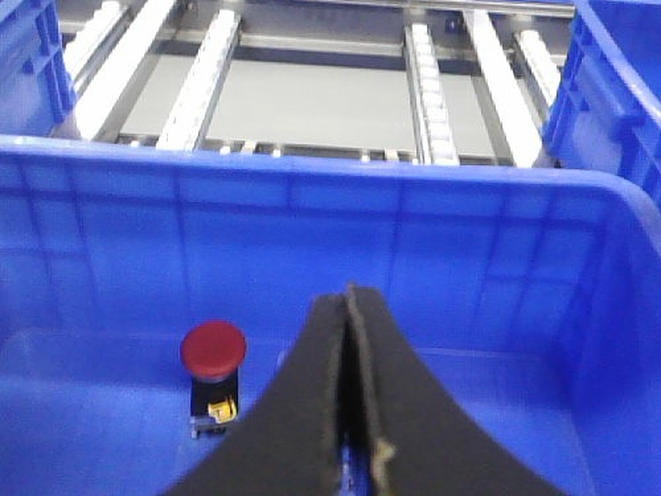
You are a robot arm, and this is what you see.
Please work out how wide the red button is. A rough figure will do. Tell me briefly. -> Probably around 37 millimeters.
Find the depth of the red button. A rough figure will do. Tell me briefly. -> 386 millimeters from the camera.
